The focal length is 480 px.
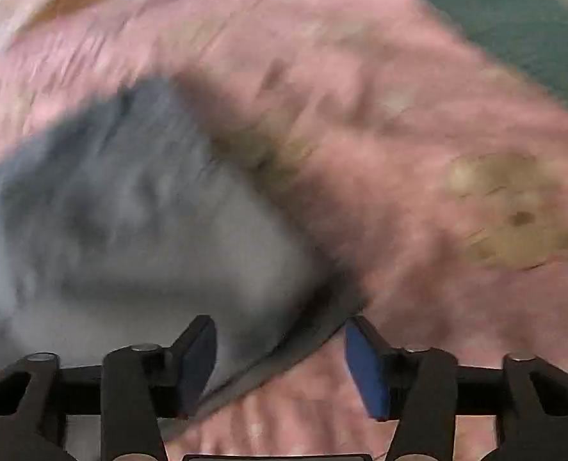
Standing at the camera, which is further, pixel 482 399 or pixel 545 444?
pixel 482 399

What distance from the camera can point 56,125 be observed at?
0.297 meters

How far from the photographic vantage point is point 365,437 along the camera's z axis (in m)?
0.149

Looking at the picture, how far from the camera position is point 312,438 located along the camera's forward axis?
15.1 centimetres

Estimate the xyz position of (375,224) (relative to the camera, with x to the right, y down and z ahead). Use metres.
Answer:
(0.040, -0.003, 0.206)

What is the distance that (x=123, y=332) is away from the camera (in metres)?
0.178

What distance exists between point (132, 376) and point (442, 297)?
0.129 m

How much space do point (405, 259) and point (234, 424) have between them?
93 millimetres

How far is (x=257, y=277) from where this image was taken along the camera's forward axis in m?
0.187

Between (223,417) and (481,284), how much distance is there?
4.36 inches

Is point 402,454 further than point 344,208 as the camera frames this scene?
No

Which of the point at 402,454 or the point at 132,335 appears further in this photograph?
the point at 132,335

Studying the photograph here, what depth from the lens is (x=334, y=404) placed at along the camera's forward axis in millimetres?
159

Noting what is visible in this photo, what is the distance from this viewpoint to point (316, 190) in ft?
0.744

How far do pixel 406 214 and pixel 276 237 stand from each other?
0.059 meters

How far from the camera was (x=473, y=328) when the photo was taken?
163mm

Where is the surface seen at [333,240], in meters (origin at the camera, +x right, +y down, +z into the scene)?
(0.021, 0.004, 0.204)
